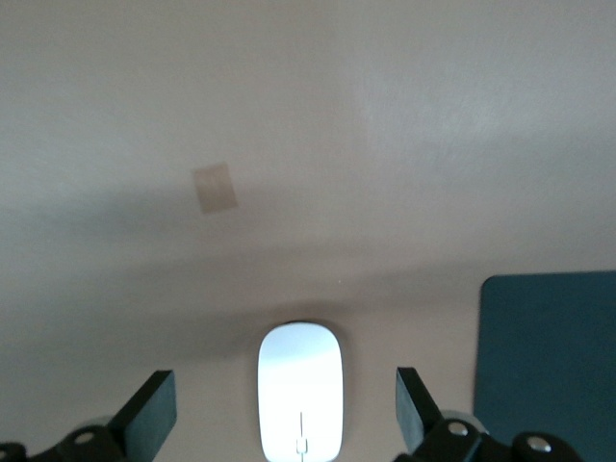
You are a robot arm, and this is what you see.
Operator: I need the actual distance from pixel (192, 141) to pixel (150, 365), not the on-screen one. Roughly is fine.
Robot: They're about 16 cm apart.
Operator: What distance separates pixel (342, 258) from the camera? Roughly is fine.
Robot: It's about 26 cm away.
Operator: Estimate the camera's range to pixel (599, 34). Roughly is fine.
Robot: I'd estimate 24 cm.
